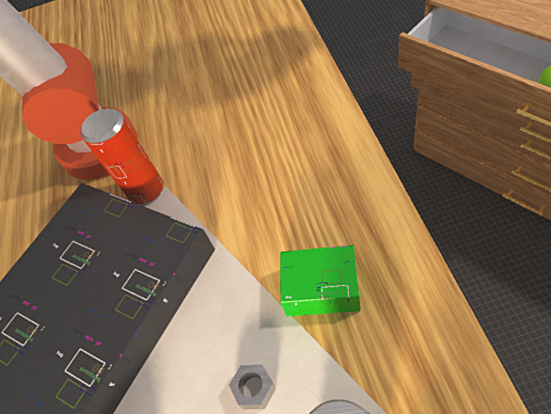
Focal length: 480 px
depth of the can at <122, 155>
(in centimetres) Tell me briefly. -> The can at <122, 155> sits 57.1 cm from the camera.
What depth does the camera see the box at <319, 281> at? (in centimetres) Answer in a sentence. -> Measured from the camera, the box at <319, 281> is 49.7 cm away.
Is the nut at <242, 380> less than 90 cm away from where the picture was taken? -> yes
Depth to pixel <92, 308>, please. (in centimetres) Tell me briefly. -> The camera depth at pixel <92, 308> is 51.8 cm.
Could you tell me how far apart the can at <122, 155> and pixel <443, 93> really are? (in centimetres) Answer in a sentence. -> The vector from the can at <122, 155> to pixel <443, 93> has a length of 90.1 cm.
How do pixel <52, 121> and pixel <79, 367> compare, which is closer to the camera? Answer in a sentence. -> In the depth comparison of pixel <52, 121> and pixel <79, 367>, the closer one is pixel <79, 367>.
Depth to pixel <268, 394>, please. (in centimetres) Tell me briefly. -> Pixel <268, 394> appears at a camera distance of 46.8 cm.
From the camera's point of view, is pixel <408, 248> or pixel <103, 74> farther away? Answer in a sentence. -> Out of pixel <103, 74> and pixel <408, 248>, the one further from the camera is pixel <103, 74>.
